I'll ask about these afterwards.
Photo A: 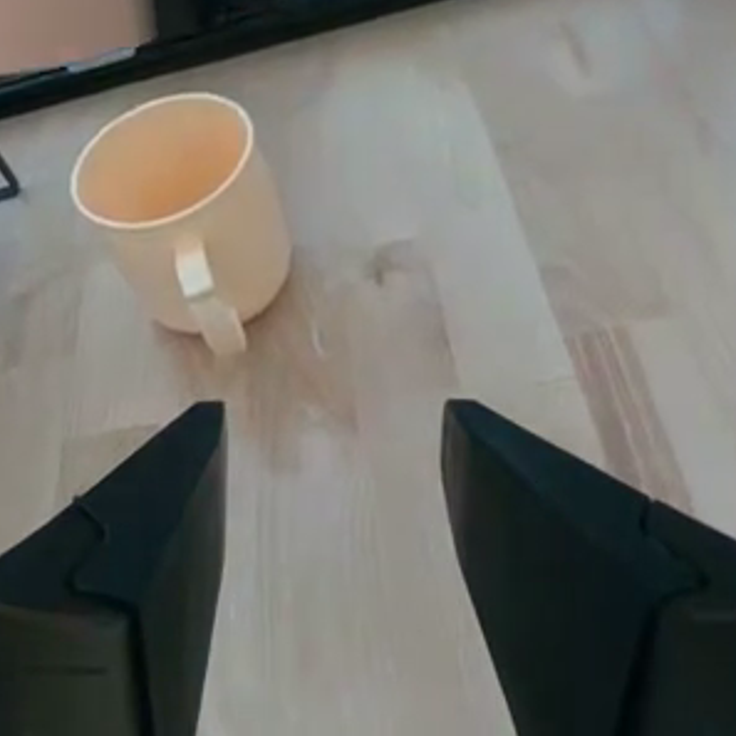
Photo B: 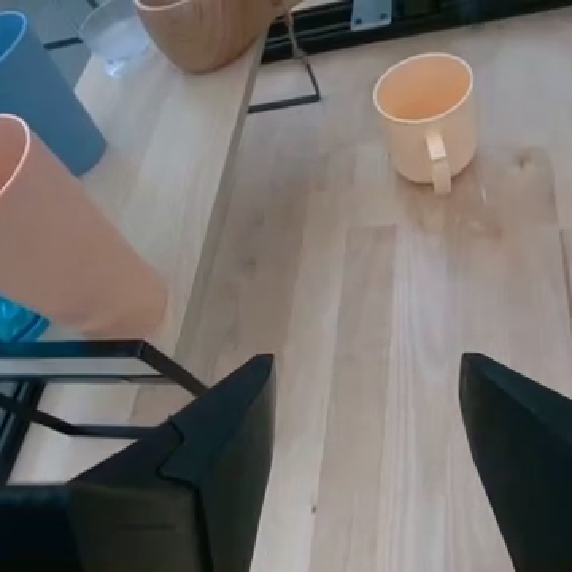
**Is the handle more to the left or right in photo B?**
right

